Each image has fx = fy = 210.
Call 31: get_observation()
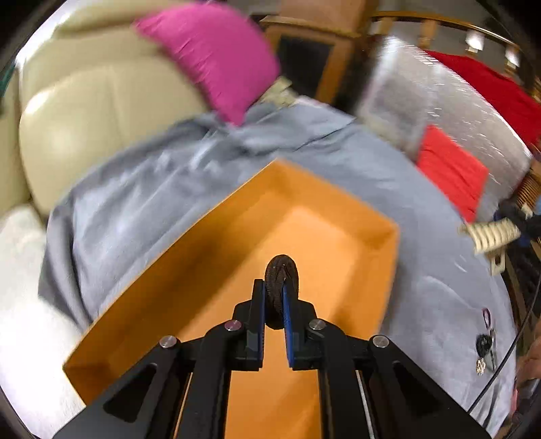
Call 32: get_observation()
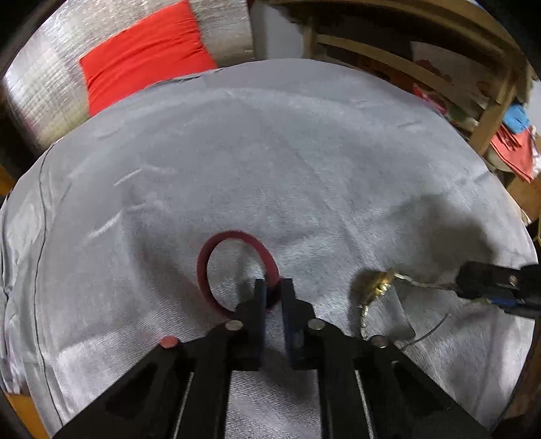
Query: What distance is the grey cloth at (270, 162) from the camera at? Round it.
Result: About 0.18 m from the camera.
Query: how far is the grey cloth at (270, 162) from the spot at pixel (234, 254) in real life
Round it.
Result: Looks like 0.09 m.
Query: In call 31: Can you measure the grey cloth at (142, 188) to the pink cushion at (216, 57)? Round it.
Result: Straight line: 0.32 m.
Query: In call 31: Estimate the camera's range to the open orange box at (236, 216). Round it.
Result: Estimated at 0.27 m.
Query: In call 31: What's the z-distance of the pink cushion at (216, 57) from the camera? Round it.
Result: Maybe 0.32 m.
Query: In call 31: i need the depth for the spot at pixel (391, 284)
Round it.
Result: I'd say 0.27 m.
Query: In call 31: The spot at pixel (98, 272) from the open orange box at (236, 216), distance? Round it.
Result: Straight line: 0.20 m.
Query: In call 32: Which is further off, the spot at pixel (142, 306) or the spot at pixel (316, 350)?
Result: I think the spot at pixel (142, 306).
